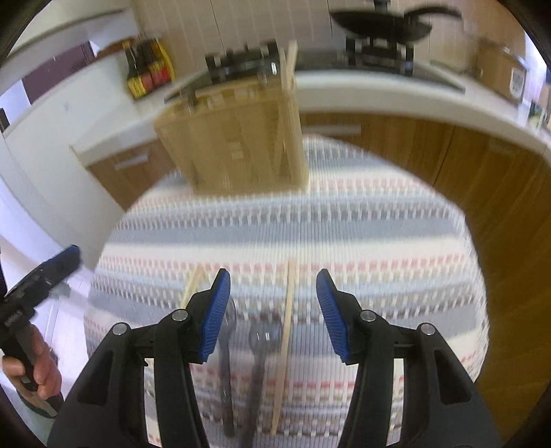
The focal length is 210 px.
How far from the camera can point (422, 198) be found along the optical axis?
0.242 m

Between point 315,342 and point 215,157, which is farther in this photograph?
point 215,157

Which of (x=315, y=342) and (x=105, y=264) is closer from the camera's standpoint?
(x=315, y=342)

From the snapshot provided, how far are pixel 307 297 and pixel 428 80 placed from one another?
51.0cm

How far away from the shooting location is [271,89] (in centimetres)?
22.8

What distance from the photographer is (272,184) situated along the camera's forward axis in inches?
11.20

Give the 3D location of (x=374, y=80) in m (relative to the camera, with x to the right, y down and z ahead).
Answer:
(0.177, -0.252, 0.279)

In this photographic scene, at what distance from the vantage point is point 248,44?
0.626m

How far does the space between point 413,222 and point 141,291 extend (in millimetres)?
377

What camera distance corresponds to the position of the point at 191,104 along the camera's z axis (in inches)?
9.58

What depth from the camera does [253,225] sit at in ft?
0.894

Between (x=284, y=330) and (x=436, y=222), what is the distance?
0.230 m

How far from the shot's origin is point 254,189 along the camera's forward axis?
29.5 centimetres

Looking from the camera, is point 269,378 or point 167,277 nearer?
point 269,378

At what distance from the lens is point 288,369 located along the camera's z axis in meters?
0.167

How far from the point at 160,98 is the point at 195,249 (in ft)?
1.674

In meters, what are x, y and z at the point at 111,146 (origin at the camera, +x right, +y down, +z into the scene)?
(-0.415, -0.196, 0.393)

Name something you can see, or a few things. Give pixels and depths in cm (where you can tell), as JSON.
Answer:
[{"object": "white counter", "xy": [378, 90], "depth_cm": 26.5}, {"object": "black wok", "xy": [382, 24]}, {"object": "tan slotted utensil basket", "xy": [234, 137], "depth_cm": 22.4}, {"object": "striped mat", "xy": [344, 220], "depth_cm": 24.9}, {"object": "single chopstick", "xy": [285, 338], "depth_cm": 18.4}]
